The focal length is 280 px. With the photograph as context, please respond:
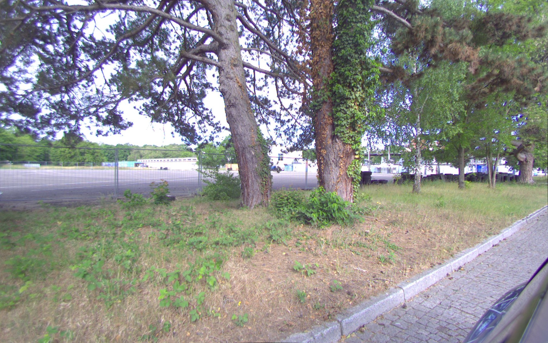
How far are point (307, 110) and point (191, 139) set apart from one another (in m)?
8.24

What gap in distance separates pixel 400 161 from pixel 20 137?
71.3 ft

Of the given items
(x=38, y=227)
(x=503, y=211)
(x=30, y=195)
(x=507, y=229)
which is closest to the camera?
(x=38, y=227)

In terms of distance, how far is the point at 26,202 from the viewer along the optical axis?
10.0 m

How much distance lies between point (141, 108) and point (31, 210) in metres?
7.48

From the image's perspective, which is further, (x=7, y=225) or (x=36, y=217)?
(x=36, y=217)

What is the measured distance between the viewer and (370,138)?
15.4m

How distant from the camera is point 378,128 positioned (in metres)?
14.8

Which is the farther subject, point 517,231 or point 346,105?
point 517,231

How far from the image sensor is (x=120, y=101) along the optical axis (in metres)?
11.2

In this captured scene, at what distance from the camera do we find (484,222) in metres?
7.17

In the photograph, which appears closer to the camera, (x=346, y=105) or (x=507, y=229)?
(x=346, y=105)

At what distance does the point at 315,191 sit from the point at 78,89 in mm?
9247

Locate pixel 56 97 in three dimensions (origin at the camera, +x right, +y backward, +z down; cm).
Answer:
(-752, -995, -238)

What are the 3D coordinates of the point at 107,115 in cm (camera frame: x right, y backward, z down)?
(-601, -1047, -187)

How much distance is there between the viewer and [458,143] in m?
17.5

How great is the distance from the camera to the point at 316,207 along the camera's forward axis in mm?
5642

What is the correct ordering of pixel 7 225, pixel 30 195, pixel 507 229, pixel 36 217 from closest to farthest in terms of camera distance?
pixel 7 225 → pixel 36 217 → pixel 507 229 → pixel 30 195

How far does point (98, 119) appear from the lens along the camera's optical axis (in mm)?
11134

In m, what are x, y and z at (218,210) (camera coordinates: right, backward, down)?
(-1.36, -7.42, 1.07)

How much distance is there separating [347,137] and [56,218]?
245 inches

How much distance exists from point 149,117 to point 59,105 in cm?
346

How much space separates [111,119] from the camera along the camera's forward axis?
11.0 metres
